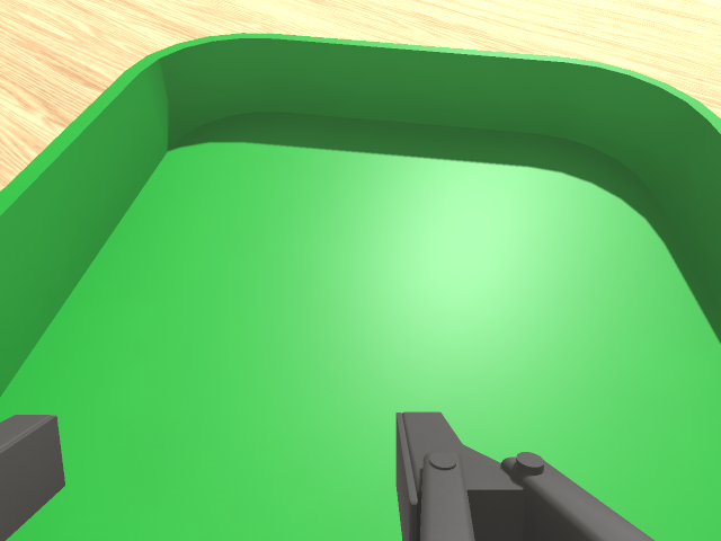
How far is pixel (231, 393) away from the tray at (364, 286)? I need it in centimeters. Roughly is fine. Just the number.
7
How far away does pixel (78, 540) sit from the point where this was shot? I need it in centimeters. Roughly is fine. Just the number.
11
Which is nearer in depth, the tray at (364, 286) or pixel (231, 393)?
pixel (231, 393)
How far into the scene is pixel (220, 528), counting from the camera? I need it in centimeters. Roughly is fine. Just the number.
12
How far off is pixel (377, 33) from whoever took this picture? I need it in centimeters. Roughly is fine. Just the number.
37
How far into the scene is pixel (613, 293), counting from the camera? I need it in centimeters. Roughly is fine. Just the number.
18
